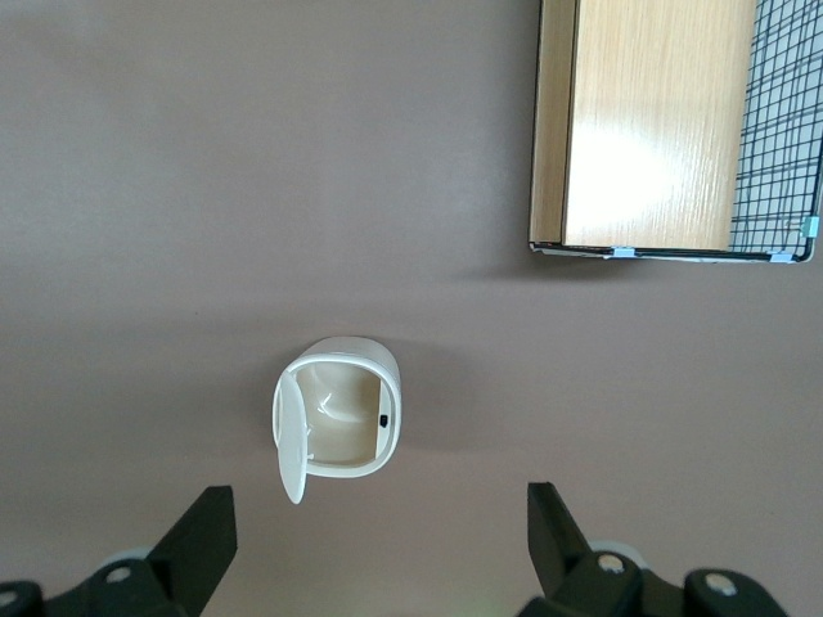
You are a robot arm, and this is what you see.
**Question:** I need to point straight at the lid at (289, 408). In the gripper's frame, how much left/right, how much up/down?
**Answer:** Left by 0.124 m and down by 0.094 m

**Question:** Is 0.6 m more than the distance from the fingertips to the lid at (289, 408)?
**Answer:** Yes

